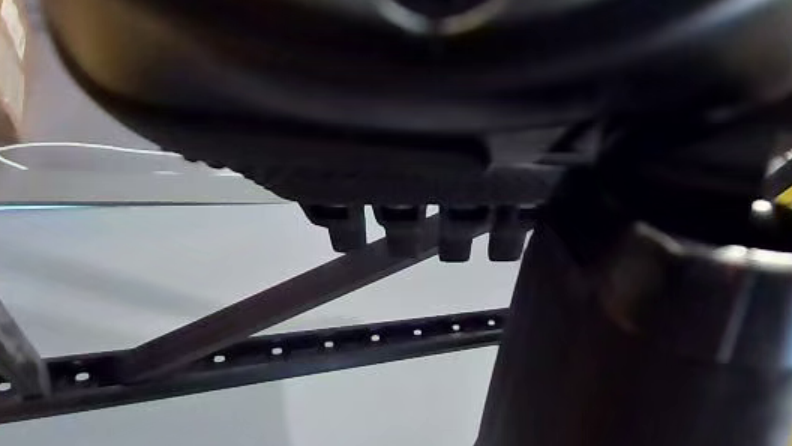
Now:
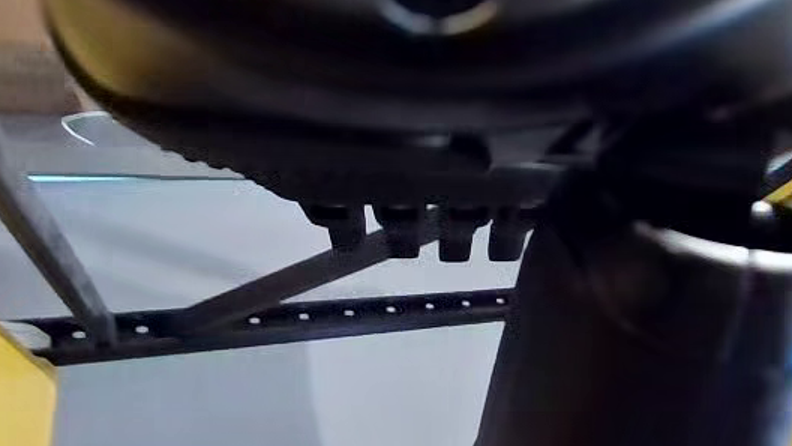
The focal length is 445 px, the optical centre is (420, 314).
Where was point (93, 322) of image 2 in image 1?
[18, 370]
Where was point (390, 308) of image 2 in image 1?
[374, 336]
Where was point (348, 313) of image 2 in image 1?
[328, 344]
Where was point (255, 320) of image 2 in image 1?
[220, 358]
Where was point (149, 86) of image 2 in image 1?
on the gripper
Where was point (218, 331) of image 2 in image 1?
[176, 373]
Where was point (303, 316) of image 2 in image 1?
[277, 350]
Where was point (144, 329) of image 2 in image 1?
[85, 376]
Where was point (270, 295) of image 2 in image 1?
[240, 326]
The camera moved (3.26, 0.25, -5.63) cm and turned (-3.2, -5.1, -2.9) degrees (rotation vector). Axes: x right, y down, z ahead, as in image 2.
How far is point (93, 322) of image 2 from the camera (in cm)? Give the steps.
Match in image 1: (18, 370)
Lens distortion: small
Corrected for the turn = (18, 370) rotated by (3.2, 5.1, 2.9) degrees = (85, 324)
Parallax in x = 85 - 93 = -8 px, too small to triangulate
Estimated depth: about 44.7 cm
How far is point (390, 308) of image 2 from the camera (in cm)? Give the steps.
Match in image 1: (374, 336)
Lens distortion: small
Corrected for the turn = (374, 336) rotated by (3.2, 5.1, 2.9) degrees = (413, 310)
Parallax in x = 413 - 390 = 23 px
Pixels from centre = 413 - 420 = -7 px
Depth = (focal length * move right - pixels from centre * move ahead) / parallax = (445 * 3.26 - (-7) * (-5.63)) / 23 = (1450.7 - 39.41) / 23 = 1411.29 / 23 = 61.4 cm
